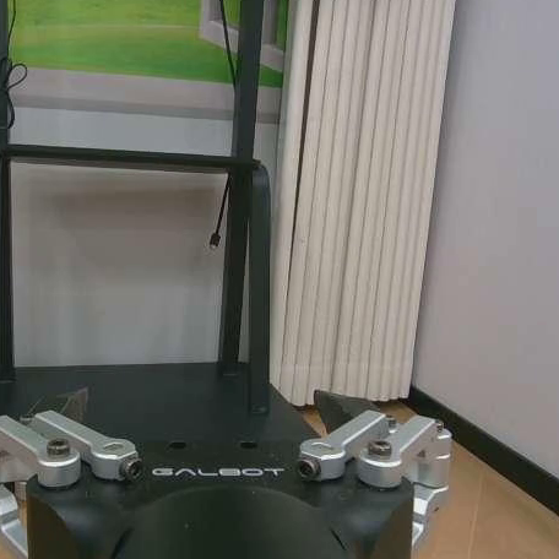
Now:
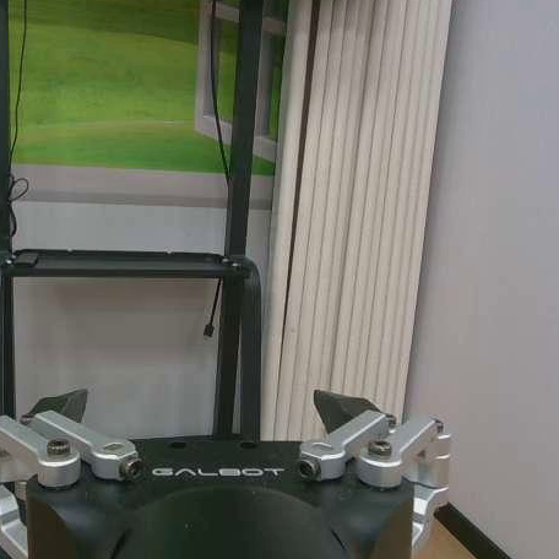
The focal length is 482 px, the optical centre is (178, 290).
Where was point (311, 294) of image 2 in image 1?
[322, 202]
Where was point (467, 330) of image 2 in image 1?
[485, 233]
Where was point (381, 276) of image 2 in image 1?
[394, 185]
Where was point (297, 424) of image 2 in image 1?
[307, 342]
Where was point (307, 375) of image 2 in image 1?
[317, 288]
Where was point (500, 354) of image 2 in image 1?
[522, 250]
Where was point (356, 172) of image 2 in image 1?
[367, 72]
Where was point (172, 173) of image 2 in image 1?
[176, 80]
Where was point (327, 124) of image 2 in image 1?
[338, 19]
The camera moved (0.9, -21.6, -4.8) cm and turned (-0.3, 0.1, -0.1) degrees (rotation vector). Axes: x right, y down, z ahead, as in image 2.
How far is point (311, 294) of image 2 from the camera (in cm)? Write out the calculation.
Match in image 1: (322, 202)
Lens distortion: small
Without the rotation = (322, 202) rotated by (0.3, -0.1, 0.1) degrees = (321, 200)
Parallax in y = 200 - 294 = -94 px
Pixels from centre = 200 - 290 = -90 px
Depth = (focal length * move down - pixels from centre * move ahead) / parallax = (482 * (-21.6) - (-90) * (-4.8)) / (-94) = (-10411.2 - 432) / (-94) = -10843.2 / (-94) = 115.4 cm
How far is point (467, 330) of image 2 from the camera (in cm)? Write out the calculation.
Match in image 1: (485, 233)
Lens distortion: small
Without the rotation = (485, 233) rotated by (0.3, -0.1, 0.1) degrees = (484, 231)
Parallax in y = 231 - 330 = -99 px
Pixels from centre = 231 - 290 = -59 px
Depth = (focal length * move down - pixels from centre * move ahead) / parallax = (482 * (-21.6) - (-59) * (-4.8)) / (-99) = (-10411.2 - 283.2) / (-99) = -10694.4 / (-99) = 108.0 cm
